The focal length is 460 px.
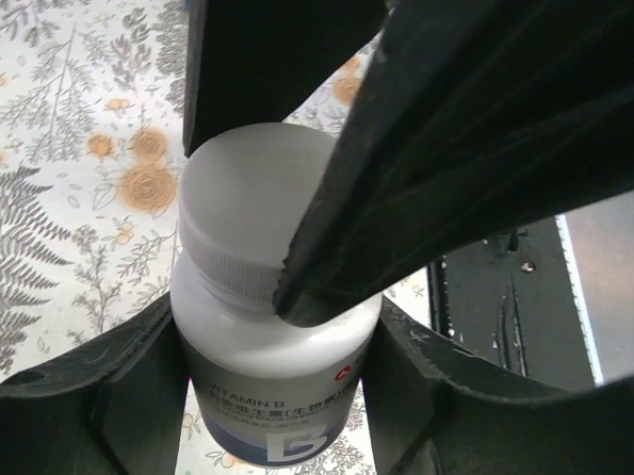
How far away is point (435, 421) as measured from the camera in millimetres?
73

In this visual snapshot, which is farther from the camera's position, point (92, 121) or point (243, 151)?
point (92, 121)

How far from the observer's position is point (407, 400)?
8.9 cm

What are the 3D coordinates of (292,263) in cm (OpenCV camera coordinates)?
(-0.4, 0.4, 7.3)

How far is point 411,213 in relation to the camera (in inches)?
2.41

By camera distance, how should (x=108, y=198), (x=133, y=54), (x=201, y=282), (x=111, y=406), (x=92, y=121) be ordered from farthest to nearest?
(x=133, y=54), (x=92, y=121), (x=108, y=198), (x=201, y=282), (x=111, y=406)

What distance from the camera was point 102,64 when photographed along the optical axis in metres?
0.40

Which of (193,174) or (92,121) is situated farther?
(92,121)

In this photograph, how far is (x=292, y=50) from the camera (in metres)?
0.09

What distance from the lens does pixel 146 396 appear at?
9.0 cm

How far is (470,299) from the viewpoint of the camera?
384mm

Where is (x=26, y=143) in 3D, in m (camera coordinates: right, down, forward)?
(-0.234, -0.076, 0.349)

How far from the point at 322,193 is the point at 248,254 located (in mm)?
23

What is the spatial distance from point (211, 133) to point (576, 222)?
1.438ft

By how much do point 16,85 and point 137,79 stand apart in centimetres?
10.0

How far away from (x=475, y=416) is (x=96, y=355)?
0.07 meters

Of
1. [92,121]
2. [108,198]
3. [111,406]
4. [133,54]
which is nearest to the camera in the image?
[111,406]

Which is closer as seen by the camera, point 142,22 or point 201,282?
point 201,282

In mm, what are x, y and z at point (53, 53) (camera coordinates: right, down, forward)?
(-236, -165, 390)

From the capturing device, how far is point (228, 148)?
95 millimetres

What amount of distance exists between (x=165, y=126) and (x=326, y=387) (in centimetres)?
33.9

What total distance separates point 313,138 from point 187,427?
25.8 cm

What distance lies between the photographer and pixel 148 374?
0.09 metres
